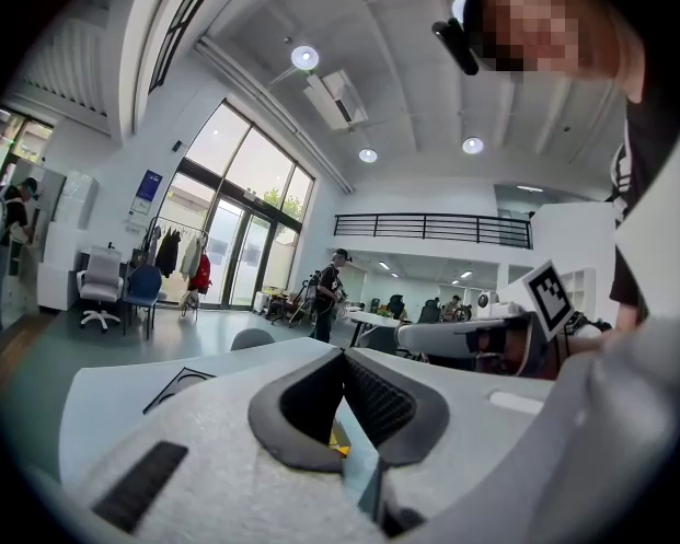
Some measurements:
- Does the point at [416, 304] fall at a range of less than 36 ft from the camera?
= Yep
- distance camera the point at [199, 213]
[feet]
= 8.3
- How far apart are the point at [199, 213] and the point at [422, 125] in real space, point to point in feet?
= 19.6
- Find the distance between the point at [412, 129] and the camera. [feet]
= 11.9
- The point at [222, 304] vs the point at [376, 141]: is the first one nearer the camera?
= Yep
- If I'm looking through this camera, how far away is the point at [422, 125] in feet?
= 11.2
